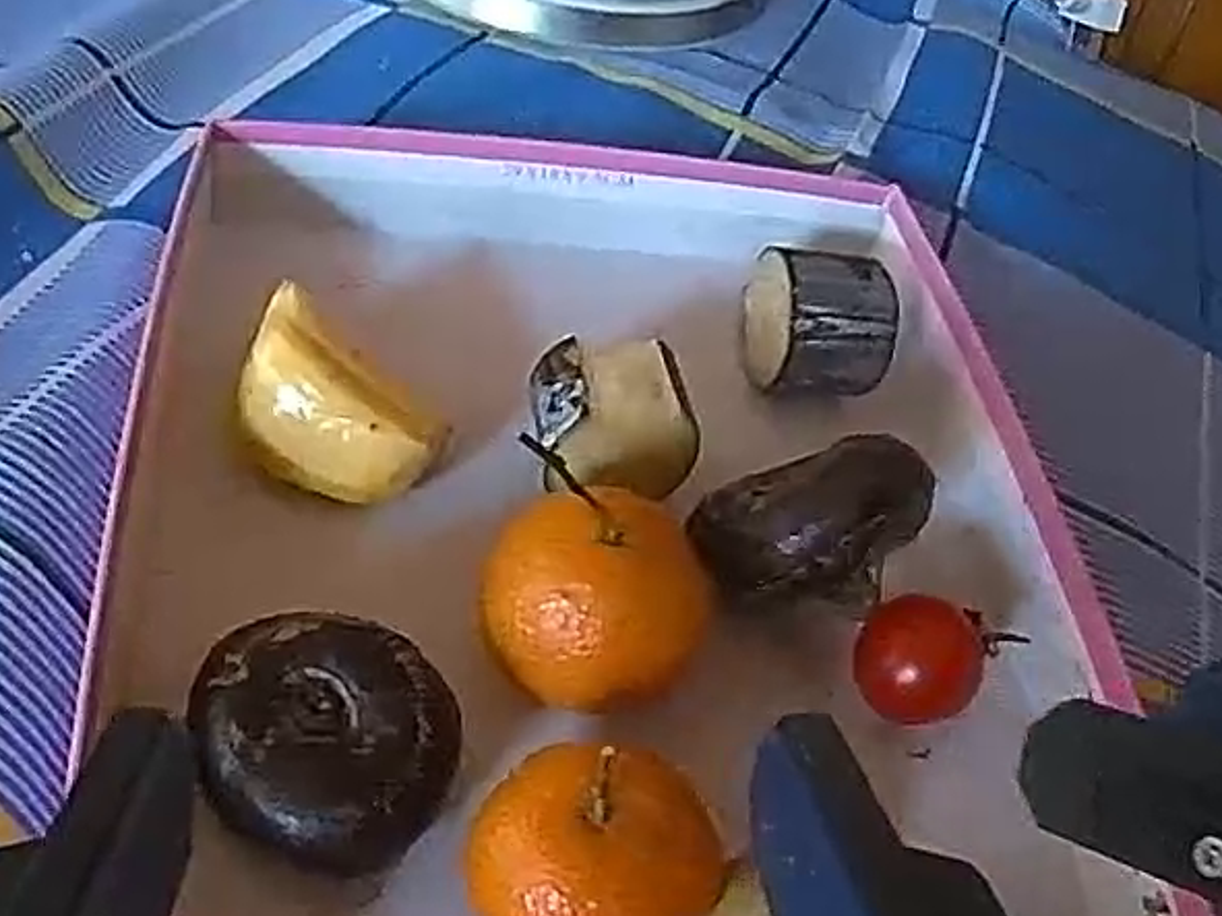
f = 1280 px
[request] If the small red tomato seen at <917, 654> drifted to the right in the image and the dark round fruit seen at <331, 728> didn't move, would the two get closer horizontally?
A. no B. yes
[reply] A
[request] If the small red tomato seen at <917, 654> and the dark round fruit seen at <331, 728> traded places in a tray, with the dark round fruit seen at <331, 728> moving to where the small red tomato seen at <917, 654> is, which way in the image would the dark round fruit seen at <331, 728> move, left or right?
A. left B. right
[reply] B
